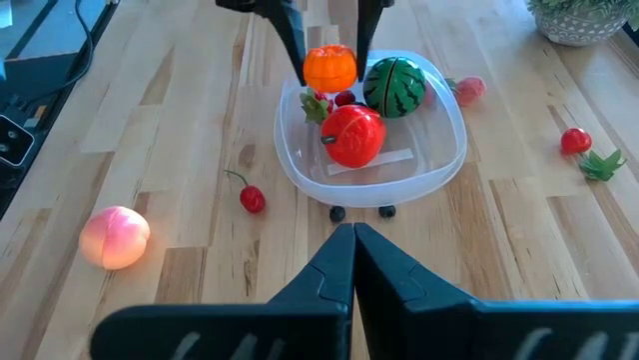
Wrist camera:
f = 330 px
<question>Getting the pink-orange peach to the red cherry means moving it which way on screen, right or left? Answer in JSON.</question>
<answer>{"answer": "right"}</answer>
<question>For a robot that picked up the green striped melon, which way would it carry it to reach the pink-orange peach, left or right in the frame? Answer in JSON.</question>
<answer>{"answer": "left"}</answer>
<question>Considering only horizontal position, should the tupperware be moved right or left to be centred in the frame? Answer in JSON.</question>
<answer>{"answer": "left"}</answer>
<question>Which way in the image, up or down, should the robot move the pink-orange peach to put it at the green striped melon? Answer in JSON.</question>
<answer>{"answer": "up"}</answer>
